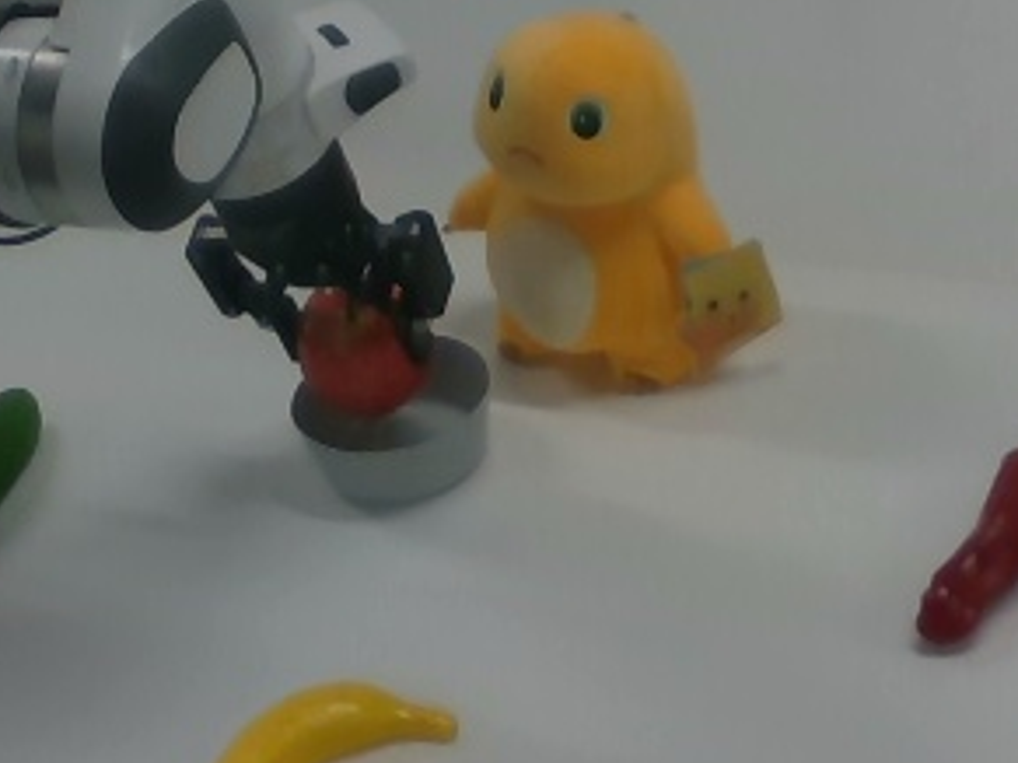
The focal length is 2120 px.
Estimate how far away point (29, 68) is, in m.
0.940
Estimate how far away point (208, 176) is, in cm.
95.9
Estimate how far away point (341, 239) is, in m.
1.124
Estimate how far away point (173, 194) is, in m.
0.946
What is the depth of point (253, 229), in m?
1.092
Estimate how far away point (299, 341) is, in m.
1.222
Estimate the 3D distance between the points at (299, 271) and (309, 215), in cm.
7.1
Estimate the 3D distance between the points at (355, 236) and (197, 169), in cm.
18.3
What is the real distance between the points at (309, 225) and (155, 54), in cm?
18.4
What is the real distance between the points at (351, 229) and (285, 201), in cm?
5.4
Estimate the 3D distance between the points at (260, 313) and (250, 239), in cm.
9.9
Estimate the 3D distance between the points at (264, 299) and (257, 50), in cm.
20.1
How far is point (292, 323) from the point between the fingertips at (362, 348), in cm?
4.2
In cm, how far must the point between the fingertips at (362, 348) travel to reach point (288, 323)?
4.5
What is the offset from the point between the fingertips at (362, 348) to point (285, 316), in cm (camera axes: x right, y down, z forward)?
-4.3, -1.8, -1.2
